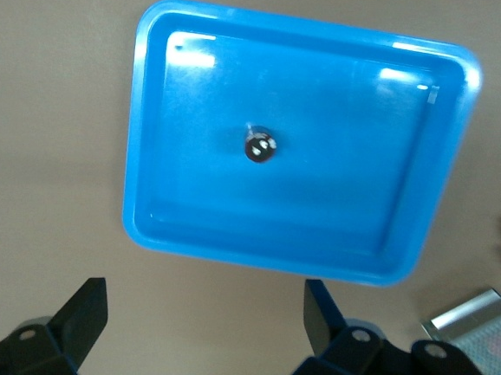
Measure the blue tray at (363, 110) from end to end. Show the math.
Physical size ≈ 33.1 cm
Endpoints: (130, 118), (448, 170)
Apparent size = √((448 − 130)² + (170 − 118)²) = 322 px
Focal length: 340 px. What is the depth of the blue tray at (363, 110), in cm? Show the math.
Distance from the camera = focal length × physical size / apparent size = 340 × 33.1 / 322 = 35.0 cm
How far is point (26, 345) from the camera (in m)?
0.10
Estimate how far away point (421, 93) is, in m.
0.35
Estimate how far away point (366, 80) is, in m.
0.35
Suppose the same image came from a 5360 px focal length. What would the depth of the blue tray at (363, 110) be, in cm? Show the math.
Distance from the camera = focal length × physical size / apparent size = 5360 × 33.1 / 322 = 551.0 cm
